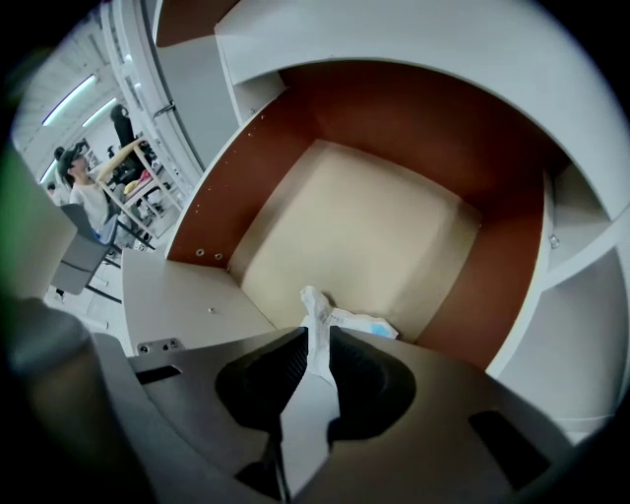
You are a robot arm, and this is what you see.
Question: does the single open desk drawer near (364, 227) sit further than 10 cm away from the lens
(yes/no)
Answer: Yes

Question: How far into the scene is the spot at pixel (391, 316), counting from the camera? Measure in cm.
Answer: Roughly 17.7 cm from the viewpoint.

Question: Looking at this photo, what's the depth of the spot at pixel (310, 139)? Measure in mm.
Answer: About 232 mm from the camera.

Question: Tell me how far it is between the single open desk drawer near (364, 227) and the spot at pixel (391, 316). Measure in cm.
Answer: About 12.7 cm, straight-line.

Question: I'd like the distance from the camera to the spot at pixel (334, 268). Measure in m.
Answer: I'd estimate 0.210 m.

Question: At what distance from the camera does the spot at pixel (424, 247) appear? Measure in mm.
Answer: Maybe 178 mm.

